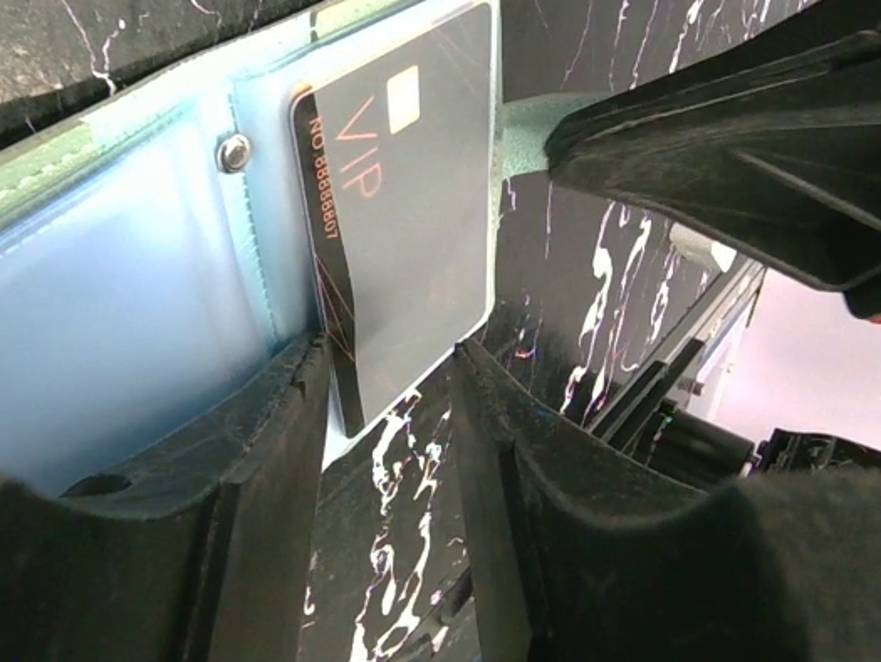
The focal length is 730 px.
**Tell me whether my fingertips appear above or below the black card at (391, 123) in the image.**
Below.

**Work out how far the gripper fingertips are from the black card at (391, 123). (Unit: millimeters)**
Roughly 46 millimeters.

